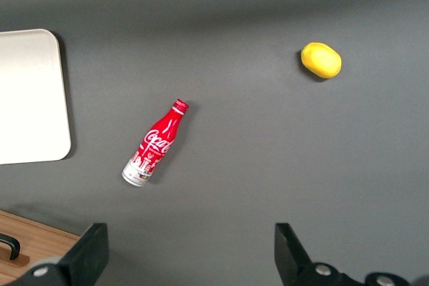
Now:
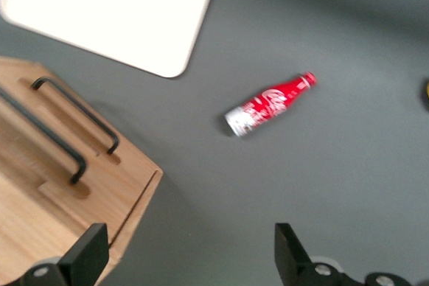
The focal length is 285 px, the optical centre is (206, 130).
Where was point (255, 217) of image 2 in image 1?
[202, 252]
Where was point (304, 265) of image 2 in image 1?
on the gripper
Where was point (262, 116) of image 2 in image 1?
[150, 159]
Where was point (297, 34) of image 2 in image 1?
[156, 68]
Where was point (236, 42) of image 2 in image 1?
[106, 100]
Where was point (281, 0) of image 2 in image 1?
[127, 46]
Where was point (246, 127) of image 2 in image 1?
[141, 175]
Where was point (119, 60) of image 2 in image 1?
[14, 161]
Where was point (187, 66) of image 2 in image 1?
[74, 141]
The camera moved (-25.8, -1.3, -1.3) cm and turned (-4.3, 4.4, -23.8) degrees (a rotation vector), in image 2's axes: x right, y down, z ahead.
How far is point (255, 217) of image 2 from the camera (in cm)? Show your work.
Match in image 1: (202, 252)
Lens distortion: small
With the camera's turn undone = (202, 252) rotated by (4.3, -4.4, 23.8) degrees = (137, 213)
Shift in x = 137 - 255 = -118 px
Pixels from centre = 137 - 206 = -69 px
Depth = (focal length * move right - pixels from centre * move ahead) / shift = (285 * (-25.8) - (-69) * (-1.3)) / (-118) = (-7353 - 89.7) / (-118) = -7442.7 / (-118) = 63.1 cm
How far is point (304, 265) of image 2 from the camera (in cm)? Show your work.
Match in image 1: it moves with the camera, so can't triangulate
Estimated depth ~ 10.2 cm
